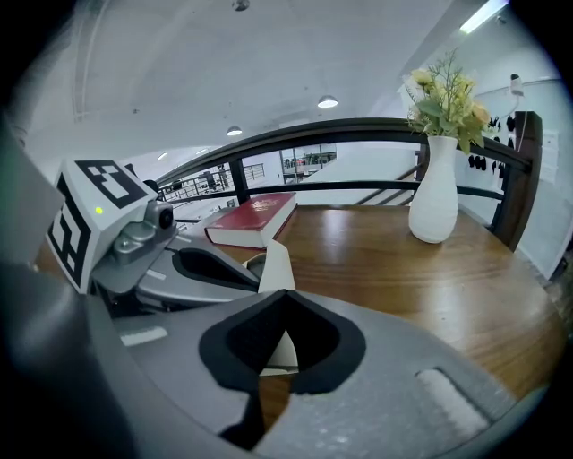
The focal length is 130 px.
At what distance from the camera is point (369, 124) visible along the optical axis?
13.52 inches

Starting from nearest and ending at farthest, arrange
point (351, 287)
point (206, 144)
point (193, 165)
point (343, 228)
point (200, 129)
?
1. point (351, 287)
2. point (343, 228)
3. point (193, 165)
4. point (200, 129)
5. point (206, 144)

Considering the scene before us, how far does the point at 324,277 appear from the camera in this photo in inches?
7.52

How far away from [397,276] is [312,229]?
0.676ft

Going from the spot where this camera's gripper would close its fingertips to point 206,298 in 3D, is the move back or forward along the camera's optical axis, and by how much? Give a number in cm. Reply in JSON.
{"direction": "back", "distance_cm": 3.0}

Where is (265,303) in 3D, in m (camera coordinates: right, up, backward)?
(-0.015, -0.051, -0.081)

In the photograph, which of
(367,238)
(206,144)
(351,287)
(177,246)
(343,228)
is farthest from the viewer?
(206,144)

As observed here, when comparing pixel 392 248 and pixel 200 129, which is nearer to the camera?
pixel 392 248

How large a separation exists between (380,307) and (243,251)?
257mm

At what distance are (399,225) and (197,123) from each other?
17.231 feet

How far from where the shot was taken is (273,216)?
303 mm

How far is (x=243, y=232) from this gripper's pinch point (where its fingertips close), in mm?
189

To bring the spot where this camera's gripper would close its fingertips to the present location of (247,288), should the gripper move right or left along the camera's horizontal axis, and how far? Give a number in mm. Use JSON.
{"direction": "left", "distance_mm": 27}

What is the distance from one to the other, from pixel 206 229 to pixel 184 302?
0.915 feet

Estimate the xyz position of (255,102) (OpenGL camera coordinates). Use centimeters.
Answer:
(-99.2, 375.6, -323.3)

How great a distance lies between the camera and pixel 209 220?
0.51m

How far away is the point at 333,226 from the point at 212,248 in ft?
0.89

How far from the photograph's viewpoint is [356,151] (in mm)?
1618

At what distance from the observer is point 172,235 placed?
0.11m

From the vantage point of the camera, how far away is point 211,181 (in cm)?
490.5

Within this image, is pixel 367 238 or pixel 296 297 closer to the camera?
pixel 296 297

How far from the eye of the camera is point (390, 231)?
0.850 ft

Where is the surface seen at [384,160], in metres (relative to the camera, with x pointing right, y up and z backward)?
(1.314, 0.891, -1.507)

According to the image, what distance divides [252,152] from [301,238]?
17.86 inches

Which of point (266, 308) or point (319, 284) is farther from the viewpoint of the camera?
point (319, 284)

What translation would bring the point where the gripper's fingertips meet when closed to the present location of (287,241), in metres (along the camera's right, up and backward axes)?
(0.007, 0.018, -0.186)

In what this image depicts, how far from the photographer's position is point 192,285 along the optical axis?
3.11 inches
